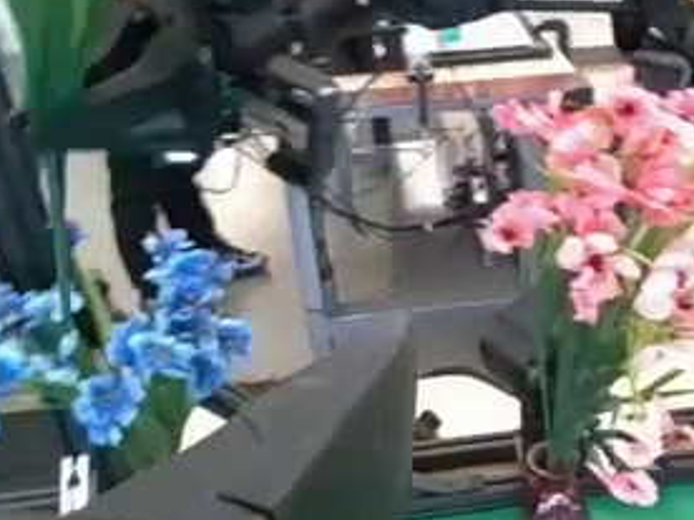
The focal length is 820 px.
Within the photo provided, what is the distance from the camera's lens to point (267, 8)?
39.4 centimetres

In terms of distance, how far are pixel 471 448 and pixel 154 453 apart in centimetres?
26.9

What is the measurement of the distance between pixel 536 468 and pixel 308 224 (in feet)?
4.799

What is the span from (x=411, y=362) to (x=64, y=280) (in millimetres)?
499

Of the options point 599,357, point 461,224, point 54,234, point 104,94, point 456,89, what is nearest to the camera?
point 104,94

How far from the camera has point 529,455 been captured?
60.2 cm

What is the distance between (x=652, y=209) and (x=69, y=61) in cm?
27.2

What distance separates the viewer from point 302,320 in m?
2.402

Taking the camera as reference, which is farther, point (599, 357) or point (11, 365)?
point (11, 365)

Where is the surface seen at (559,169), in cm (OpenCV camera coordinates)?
(10.7, -4.6, 40.0)

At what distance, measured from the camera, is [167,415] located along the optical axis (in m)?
0.584

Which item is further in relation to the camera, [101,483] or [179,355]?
[101,483]

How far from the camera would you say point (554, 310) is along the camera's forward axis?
0.442m

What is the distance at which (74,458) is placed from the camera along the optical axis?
26.20 inches

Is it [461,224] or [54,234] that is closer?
[54,234]

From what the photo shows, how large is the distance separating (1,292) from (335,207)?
1668 millimetres

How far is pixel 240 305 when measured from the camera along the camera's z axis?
257.1 cm

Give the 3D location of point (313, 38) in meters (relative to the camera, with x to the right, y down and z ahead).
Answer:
(-0.015, -0.107, 0.396)

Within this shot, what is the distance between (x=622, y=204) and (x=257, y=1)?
0.667 feet

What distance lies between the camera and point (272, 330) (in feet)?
7.925

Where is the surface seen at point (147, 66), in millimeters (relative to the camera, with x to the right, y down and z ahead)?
(-86, -85, 374)

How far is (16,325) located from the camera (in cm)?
52.4

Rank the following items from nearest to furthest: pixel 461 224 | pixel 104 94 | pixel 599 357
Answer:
pixel 104 94
pixel 599 357
pixel 461 224
